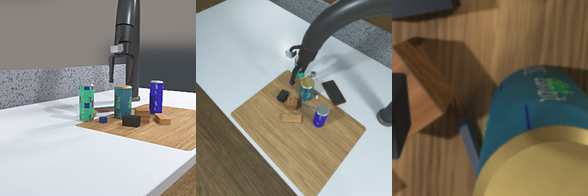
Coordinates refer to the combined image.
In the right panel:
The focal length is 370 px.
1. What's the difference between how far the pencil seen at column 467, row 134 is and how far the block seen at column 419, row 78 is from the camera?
Around 0.043 meters.
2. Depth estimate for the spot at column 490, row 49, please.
Around 0.248 meters.
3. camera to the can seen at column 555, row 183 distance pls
Around 0.138 meters.
